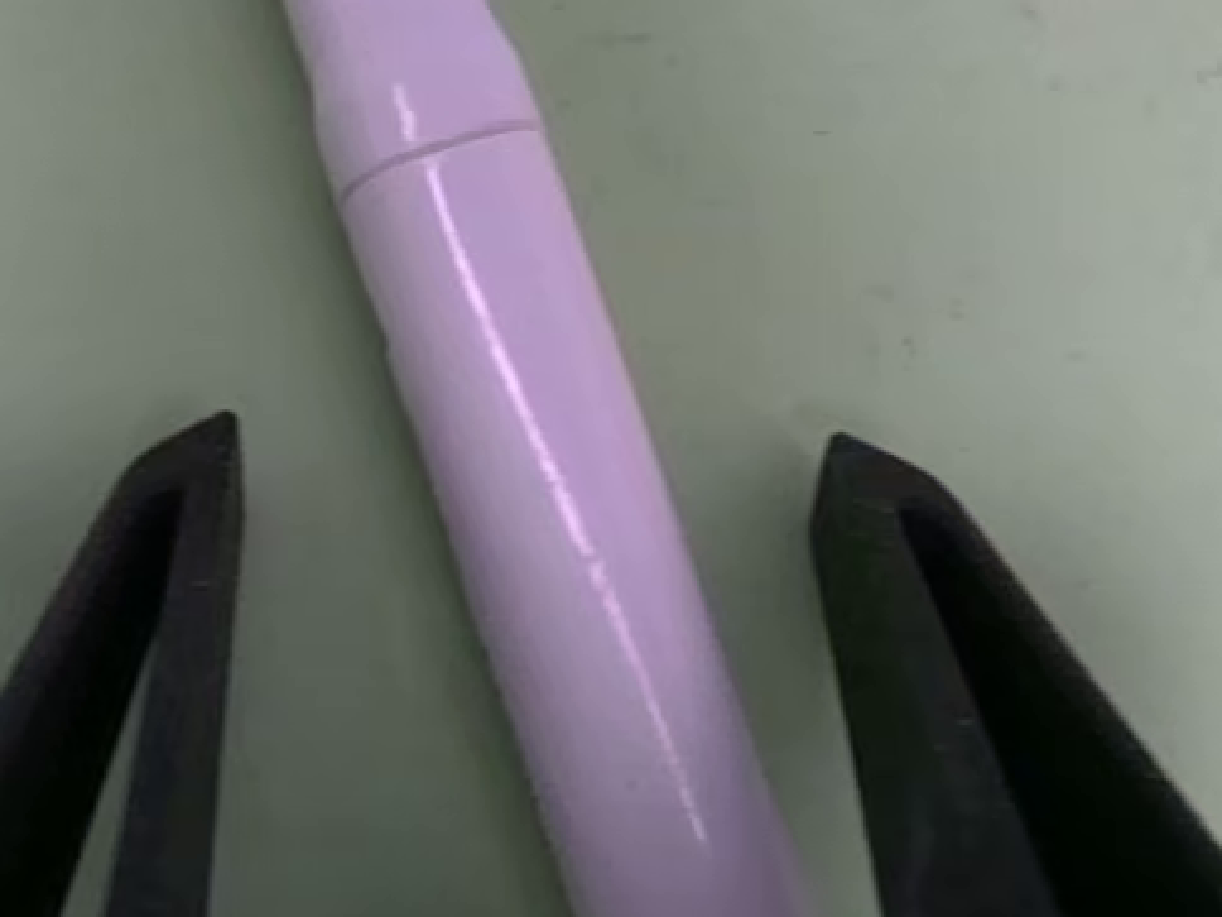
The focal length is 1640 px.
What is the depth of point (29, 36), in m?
0.120
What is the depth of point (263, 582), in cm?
11.9
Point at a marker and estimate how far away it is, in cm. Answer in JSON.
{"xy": [508, 370], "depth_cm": 11.3}
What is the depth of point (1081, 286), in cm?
12.1
